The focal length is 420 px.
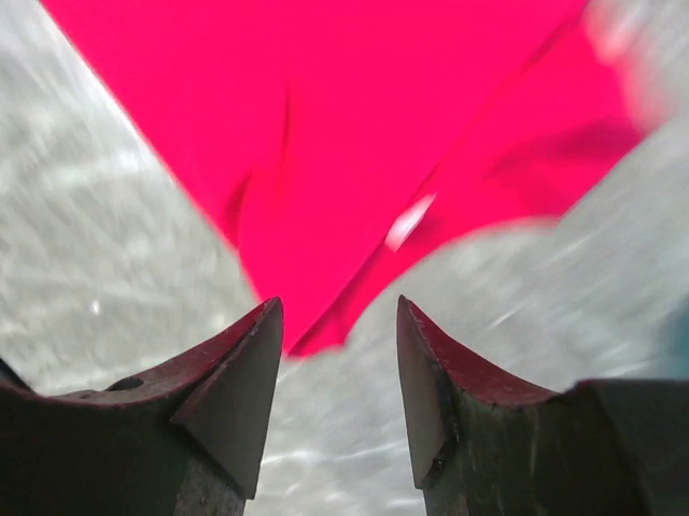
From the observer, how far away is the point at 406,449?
298 mm

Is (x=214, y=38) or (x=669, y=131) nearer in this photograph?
(x=214, y=38)

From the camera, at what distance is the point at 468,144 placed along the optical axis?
245 mm

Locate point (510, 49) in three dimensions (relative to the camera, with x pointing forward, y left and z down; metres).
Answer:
(0.237, -0.089, -0.116)

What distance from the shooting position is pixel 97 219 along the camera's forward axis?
262 millimetres

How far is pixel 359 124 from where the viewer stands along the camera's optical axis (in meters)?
0.246

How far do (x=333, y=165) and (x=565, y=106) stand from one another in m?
0.134

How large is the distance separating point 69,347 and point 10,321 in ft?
0.133

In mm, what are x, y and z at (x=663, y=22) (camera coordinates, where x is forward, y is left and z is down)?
(247, -183, -138)

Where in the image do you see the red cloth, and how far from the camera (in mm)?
(355,140), 247 mm

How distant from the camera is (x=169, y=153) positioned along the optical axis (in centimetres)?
25.2

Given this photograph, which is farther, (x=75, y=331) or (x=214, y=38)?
(x=75, y=331)

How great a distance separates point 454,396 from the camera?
6.9 cm

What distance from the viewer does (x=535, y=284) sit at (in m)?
0.276

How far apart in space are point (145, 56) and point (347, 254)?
16.3 centimetres

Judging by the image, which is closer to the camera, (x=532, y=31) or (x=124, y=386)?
(x=124, y=386)

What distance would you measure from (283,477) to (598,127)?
304mm

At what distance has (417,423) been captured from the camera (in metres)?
0.098
